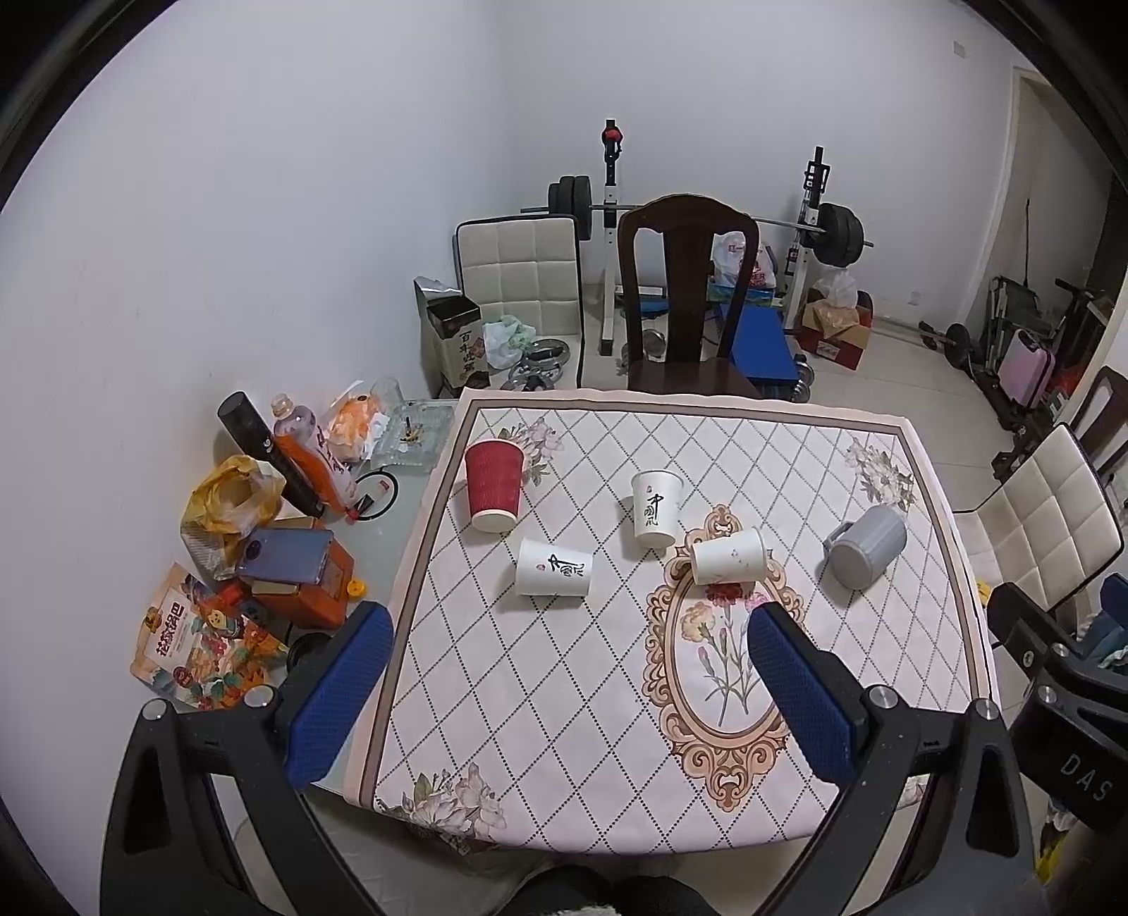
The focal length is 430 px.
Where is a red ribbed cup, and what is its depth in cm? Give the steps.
Pixel: (495, 462)
Edges: (494, 439), (494, 533)
Span in the image = 533 - 439 = 94 px
Physical span ≈ 13.0 cm
Distance = focal length * physical span / span in the image = 430 * 13.0 / 94 = 59.5 cm
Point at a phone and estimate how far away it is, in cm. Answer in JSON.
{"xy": [276, 554], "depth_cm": 45.2}
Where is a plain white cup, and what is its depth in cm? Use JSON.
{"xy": [738, 558], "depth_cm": 48.8}
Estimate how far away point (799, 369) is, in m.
1.770
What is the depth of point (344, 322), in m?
0.768
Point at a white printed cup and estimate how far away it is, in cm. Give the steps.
Pixel: (656, 491)
Edges: (657, 470), (657, 549)
Span in the image = 549 - 470 = 79 px
Physical span ≈ 10.5 cm
Distance = focal length * physical span / span in the image = 430 * 10.5 / 79 = 57.2 cm
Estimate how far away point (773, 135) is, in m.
1.458
